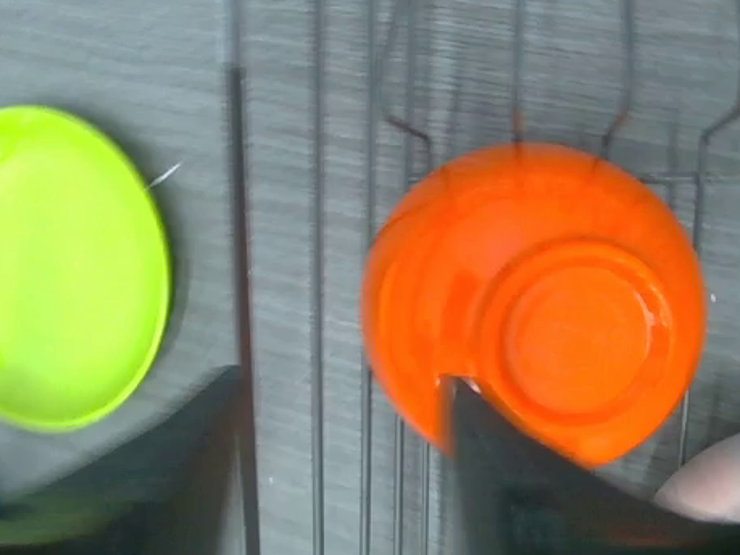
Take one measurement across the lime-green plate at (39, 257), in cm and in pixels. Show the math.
True span ≈ 15.1 cm
Edges: (38, 107), (38, 428)
Span in pixels = 428 - 107 = 321 px
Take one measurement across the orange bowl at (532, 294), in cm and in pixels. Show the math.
True span ≈ 10.3 cm
Edges: (363, 281), (706, 320)
Span in pixels = sqrt((706 - 363)^2 + (320 - 281)^2) = 345 px
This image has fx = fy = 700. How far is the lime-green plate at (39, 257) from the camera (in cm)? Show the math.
Depth = focal length * true span / span in pixels = 700 * 15.1 / 321 = 32.9 cm
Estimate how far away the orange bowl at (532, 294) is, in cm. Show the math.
Depth = focal length * true span / span in pixels = 700 * 10.3 / 345 = 20.9 cm
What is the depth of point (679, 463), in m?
0.263
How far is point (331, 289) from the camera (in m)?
0.299
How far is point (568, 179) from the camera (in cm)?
19.7
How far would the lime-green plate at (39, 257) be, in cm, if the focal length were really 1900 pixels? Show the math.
Depth = focal length * true span / span in pixels = 1900 * 15.1 / 321 = 89.4 cm
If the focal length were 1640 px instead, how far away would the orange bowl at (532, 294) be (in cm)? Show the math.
Depth = focal length * true span / span in pixels = 1640 * 10.3 / 345 = 49.0 cm
